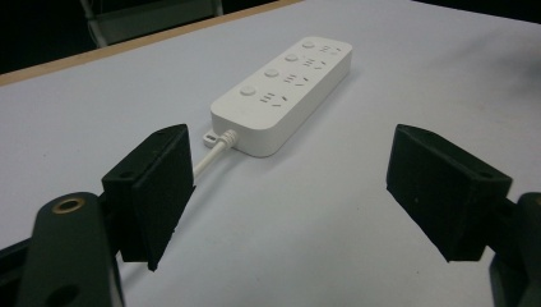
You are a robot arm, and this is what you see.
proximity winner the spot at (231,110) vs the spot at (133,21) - The spot at (231,110)
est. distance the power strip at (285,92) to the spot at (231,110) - 2.2 in
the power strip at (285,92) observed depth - 10.6 in
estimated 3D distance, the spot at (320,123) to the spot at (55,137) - 10.7 in
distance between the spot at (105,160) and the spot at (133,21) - 70.2 in
